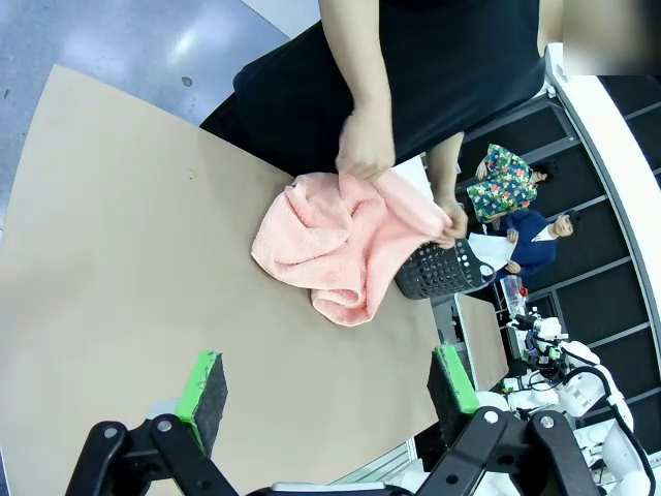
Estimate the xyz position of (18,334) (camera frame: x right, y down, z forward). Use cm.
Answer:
(-29.6, 7.6, 26.1)

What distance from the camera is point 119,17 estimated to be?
5.063ft

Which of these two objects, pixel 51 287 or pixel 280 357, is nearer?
pixel 51 287

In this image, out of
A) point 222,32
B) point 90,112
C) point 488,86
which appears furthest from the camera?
point 222,32

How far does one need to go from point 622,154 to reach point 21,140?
14.685ft

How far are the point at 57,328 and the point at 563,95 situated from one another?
14.430 ft

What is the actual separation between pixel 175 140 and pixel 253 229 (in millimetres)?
196

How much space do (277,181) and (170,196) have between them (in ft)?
0.88

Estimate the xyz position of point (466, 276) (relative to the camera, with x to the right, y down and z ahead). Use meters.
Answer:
(0.384, 0.062, 1.007)

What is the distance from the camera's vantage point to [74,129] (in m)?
0.37

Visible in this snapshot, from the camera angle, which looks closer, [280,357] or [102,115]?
[102,115]

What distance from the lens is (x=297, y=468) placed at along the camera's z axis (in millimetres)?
500

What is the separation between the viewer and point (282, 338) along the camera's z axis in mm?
581

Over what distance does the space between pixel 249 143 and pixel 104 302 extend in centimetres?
51.0

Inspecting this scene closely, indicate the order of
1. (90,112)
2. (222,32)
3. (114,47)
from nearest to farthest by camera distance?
(90,112) < (114,47) < (222,32)

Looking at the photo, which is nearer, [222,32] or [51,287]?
[51,287]

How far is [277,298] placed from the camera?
1.982ft

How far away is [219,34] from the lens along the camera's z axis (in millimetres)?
2295

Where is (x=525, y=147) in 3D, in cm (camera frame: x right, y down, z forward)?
(212.6, -116.5, 359.0)

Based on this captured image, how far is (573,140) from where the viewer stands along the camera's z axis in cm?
323.4

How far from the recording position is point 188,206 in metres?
0.51

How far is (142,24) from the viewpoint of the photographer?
5.518ft

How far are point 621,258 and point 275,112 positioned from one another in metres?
3.70
